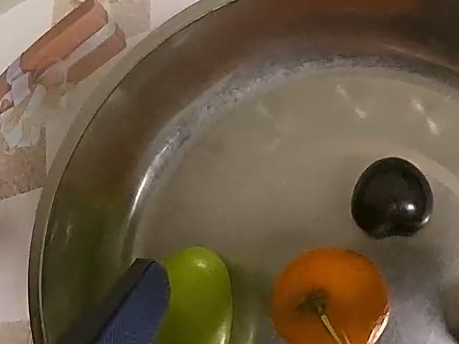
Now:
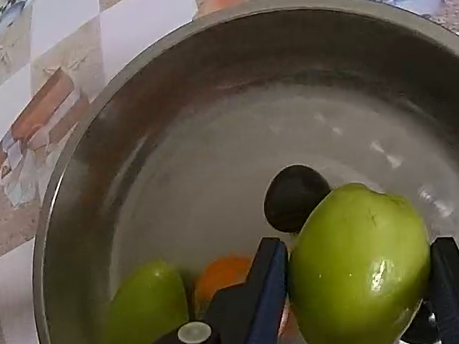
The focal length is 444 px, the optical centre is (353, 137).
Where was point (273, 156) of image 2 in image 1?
[354, 143]
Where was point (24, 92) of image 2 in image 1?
[43, 19]
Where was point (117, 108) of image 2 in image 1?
[170, 55]
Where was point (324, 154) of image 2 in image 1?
[417, 149]
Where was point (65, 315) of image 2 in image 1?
[63, 293]
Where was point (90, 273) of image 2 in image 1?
[103, 248]
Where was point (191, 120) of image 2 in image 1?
[260, 83]
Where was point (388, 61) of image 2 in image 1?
out of view
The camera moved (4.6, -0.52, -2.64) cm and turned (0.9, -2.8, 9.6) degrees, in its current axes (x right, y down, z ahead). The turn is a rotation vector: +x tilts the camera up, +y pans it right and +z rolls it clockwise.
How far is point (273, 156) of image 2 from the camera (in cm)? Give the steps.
In image 1: (354, 143)
Lens distortion: small
Without the rotation = (354, 143) rotated by (-0.9, 2.8, -9.6) degrees = (377, 148)
Shift in x = 377 - 273 = 104 px
Pixels from centre = 377 - 353 = 24 px
Depth = (focal length · move right - pixels from centre · move ahead) / shift = (444 · 4.6 - 24 · (-2.64)) / 104 = (2042.4 - (-63.36)) / 104 = 2105.76 / 104 = 20.2 cm
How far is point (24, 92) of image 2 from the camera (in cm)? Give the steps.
In image 1: (43, 19)
Lens distortion: too large to triangulate
Depth ≈ 23.9 cm
